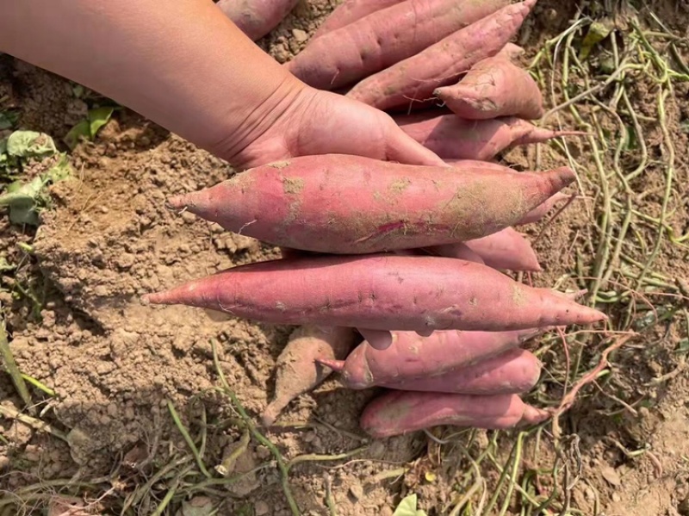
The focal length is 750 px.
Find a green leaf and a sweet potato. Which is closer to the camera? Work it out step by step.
Green leaf: at (30, 145), depth: about 61.5 cm
Sweet potato: at (380, 295), depth: about 48.8 cm
Depths: 48.8 < 61.5
Closer: sweet potato
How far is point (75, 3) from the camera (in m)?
0.421
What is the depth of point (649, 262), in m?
0.659
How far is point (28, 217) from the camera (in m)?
0.600
